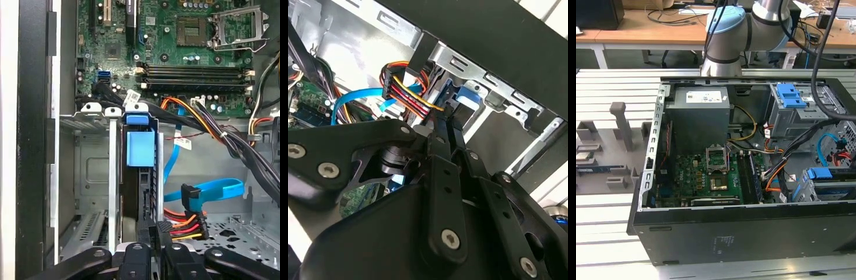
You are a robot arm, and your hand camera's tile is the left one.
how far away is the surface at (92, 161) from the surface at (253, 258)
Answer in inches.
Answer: 8.8 in
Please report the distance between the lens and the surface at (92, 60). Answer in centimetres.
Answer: 31.5 cm
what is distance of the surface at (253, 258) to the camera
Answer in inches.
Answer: 8.7 in
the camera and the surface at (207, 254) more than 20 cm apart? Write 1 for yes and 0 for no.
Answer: 0
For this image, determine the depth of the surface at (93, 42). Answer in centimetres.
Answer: 31.5 cm
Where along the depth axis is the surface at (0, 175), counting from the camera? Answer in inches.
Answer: 12.8 in
